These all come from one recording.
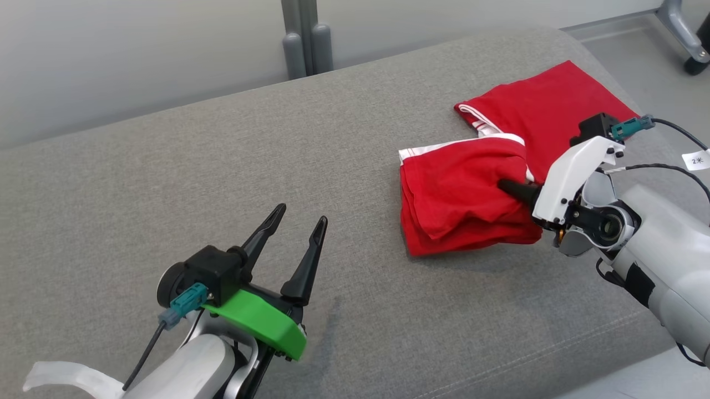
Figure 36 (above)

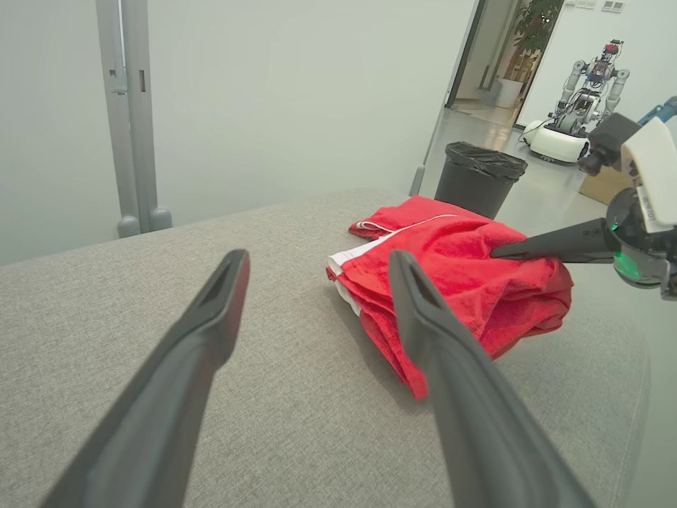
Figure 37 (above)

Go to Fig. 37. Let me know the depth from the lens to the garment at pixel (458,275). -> 0.292 meters.
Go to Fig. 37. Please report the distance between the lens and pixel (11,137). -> 0.457 meters.
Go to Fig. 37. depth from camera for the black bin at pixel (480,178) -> 1.231 meters.
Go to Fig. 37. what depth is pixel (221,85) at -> 0.655 meters.
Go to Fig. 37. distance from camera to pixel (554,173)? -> 2.672 meters.
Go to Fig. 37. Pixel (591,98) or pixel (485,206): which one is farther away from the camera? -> Pixel (591,98).
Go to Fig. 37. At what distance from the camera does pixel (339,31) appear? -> 0.786 meters.
